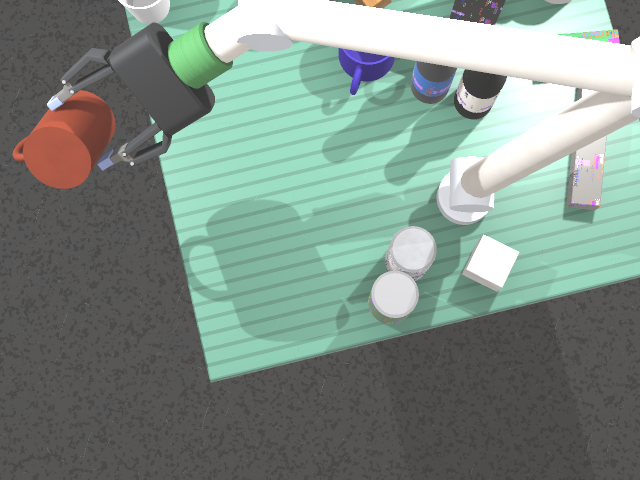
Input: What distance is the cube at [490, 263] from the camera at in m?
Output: Maybe 1.67 m.
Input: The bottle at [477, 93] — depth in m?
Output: 1.63 m, roughly.
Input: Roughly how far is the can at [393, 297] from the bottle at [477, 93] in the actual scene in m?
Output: Estimated: 0.31 m.
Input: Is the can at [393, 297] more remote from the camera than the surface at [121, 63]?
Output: yes
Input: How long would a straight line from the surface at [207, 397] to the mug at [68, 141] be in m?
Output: Estimated: 1.09 m.
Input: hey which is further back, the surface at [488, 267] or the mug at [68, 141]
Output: I think the surface at [488, 267].
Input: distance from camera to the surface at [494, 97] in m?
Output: About 1.66 m.
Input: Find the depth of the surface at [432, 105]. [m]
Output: About 1.76 m.
